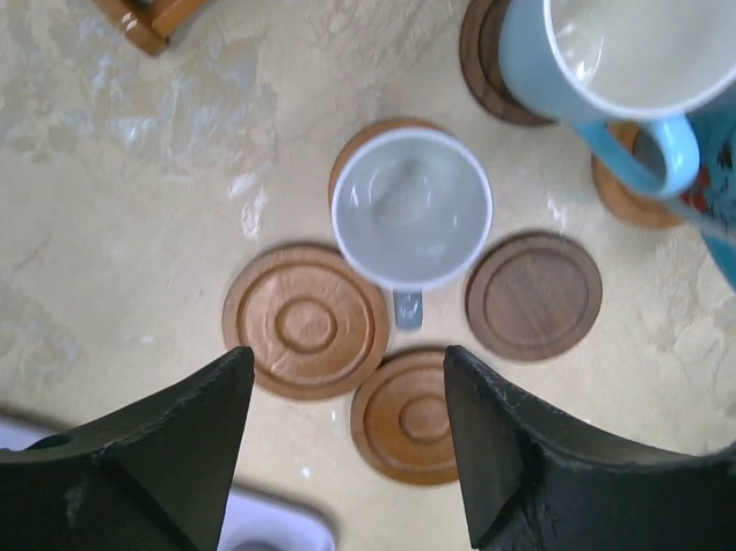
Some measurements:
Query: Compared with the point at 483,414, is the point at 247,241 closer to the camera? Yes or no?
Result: no
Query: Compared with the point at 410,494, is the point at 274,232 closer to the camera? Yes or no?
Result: yes
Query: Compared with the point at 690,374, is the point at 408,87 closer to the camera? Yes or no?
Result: yes
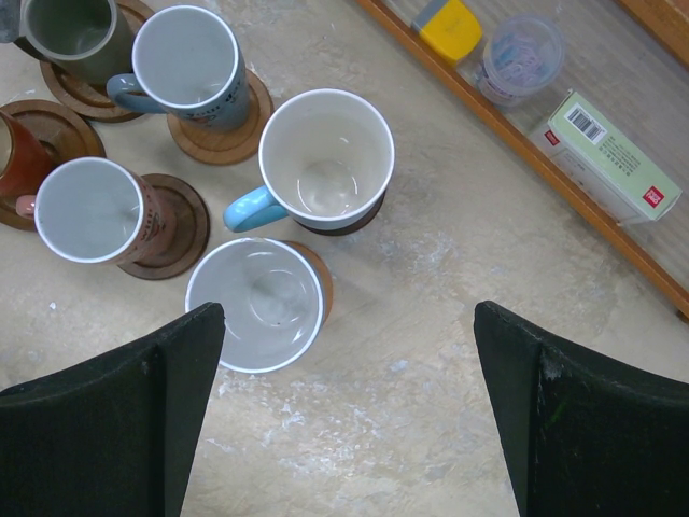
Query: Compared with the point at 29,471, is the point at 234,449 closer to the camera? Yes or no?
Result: no
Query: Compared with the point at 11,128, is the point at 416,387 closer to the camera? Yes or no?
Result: no
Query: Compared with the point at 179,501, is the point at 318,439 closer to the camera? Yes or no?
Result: no
